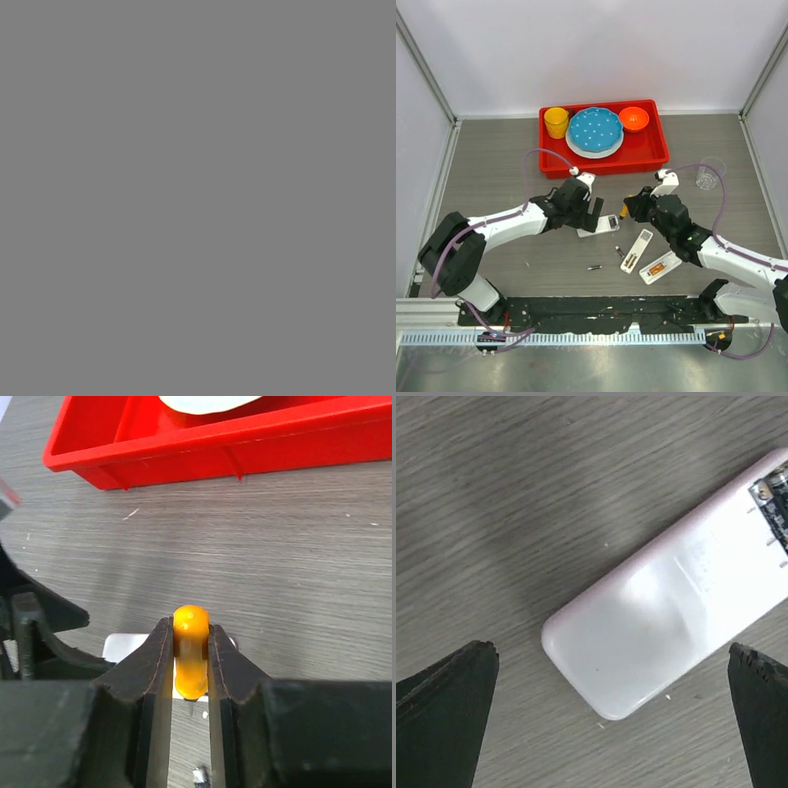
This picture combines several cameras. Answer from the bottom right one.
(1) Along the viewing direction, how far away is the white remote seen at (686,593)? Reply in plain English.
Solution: In camera coordinates, the white remote seen at (686,593) has a depth of 0.189 metres.
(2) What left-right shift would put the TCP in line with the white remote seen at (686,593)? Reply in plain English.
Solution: The side-to-side move that centers the gripper on the white remote seen at (686,593) is 0.033 metres right.
